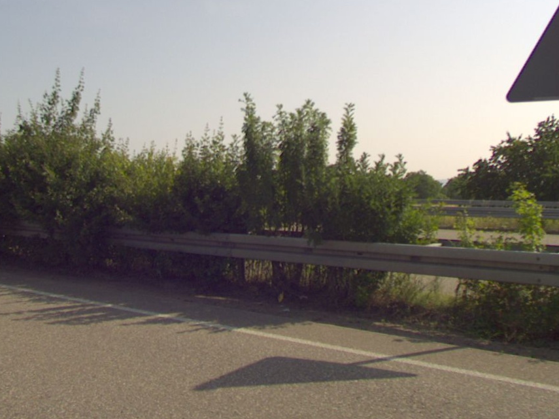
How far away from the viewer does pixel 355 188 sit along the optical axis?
24.7 feet

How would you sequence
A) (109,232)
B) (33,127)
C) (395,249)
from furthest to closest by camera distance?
(33,127), (109,232), (395,249)

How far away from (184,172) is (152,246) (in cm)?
113

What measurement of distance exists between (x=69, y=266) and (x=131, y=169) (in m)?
2.13

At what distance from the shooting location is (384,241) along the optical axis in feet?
24.4

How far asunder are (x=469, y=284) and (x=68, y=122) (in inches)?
271

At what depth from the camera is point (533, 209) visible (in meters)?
6.62

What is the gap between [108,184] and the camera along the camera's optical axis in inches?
378

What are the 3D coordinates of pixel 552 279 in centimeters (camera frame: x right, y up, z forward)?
(246, -61, 630)

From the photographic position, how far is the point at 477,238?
7.25m

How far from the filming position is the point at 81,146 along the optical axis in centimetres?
1081

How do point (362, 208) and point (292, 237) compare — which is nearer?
point (362, 208)

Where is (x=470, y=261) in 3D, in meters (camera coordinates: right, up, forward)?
(1.89, -0.50, 6.78)

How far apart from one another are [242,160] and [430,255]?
2643mm

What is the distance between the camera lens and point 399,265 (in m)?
7.12

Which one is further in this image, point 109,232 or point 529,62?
point 109,232

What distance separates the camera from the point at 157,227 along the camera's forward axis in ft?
29.8

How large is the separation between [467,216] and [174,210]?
376cm

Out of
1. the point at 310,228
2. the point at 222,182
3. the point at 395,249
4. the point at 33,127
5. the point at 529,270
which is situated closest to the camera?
the point at 529,270

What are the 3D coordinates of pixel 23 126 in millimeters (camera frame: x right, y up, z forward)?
(-4737, 1479, 11605)

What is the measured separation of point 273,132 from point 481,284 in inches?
120

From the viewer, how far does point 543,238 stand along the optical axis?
6.69 m

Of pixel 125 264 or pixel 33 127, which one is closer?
pixel 125 264
